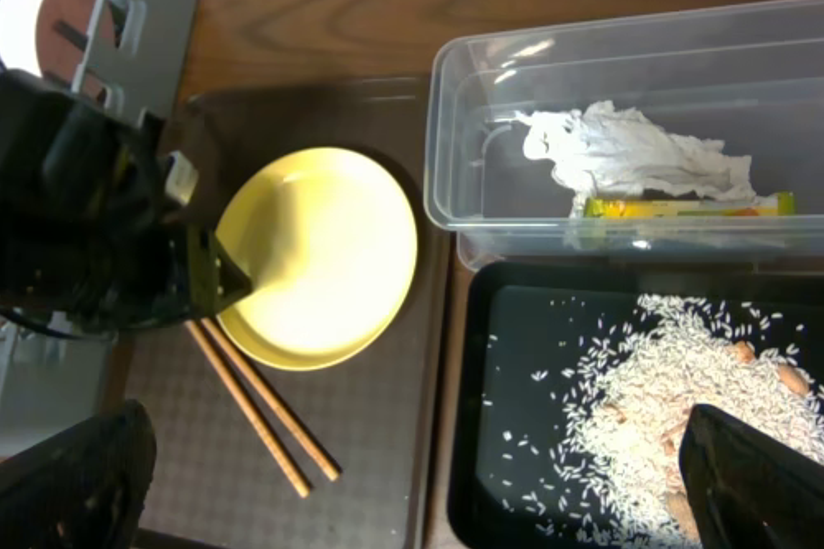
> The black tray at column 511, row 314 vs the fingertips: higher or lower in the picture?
Higher
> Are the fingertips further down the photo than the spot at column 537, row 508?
No
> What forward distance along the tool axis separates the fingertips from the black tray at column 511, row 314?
270 millimeters
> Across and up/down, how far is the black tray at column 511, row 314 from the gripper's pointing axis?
Right: 73 millimeters, then down: 133 millimeters
